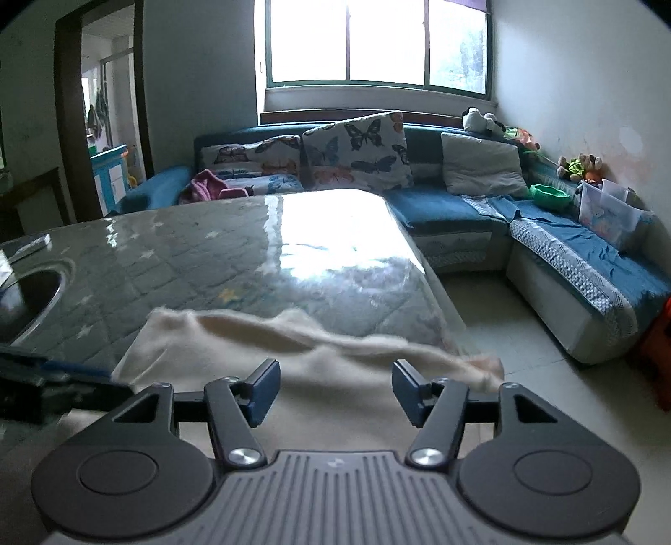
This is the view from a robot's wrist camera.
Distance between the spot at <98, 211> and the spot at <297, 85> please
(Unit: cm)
Roughly 188.4 centimetres.
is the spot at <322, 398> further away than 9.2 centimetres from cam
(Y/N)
Y
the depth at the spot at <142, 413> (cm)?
7.2 centimetres.
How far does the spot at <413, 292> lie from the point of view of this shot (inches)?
About 11.4 inches.
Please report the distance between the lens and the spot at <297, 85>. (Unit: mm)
About 2048 millimetres from the camera.
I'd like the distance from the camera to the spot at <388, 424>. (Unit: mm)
Roughly 153 millimetres.
